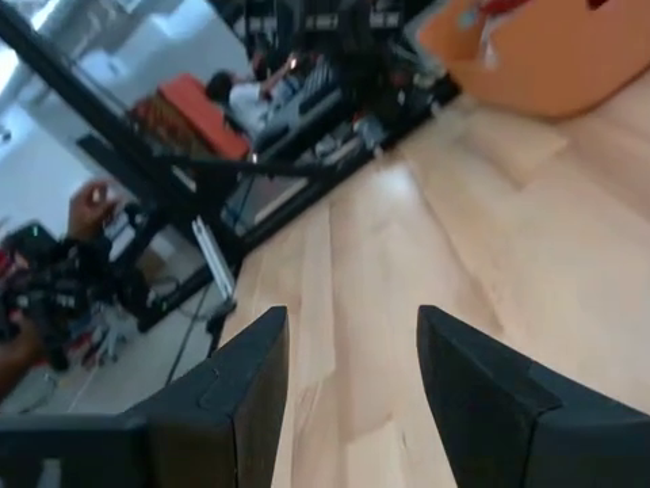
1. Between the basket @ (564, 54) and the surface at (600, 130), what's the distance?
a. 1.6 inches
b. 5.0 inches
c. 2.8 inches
c.
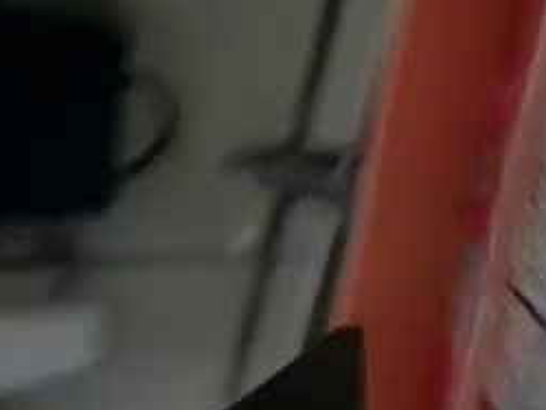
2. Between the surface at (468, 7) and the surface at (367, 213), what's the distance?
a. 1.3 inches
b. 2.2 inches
b.
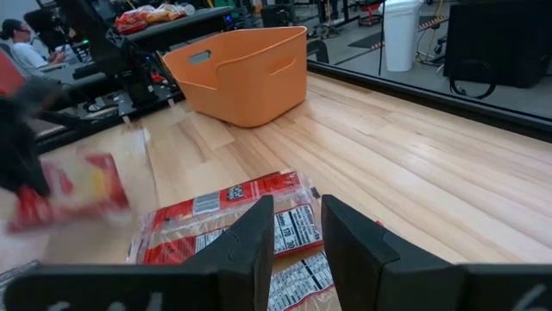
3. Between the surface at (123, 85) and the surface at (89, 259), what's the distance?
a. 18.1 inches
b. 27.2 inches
a.
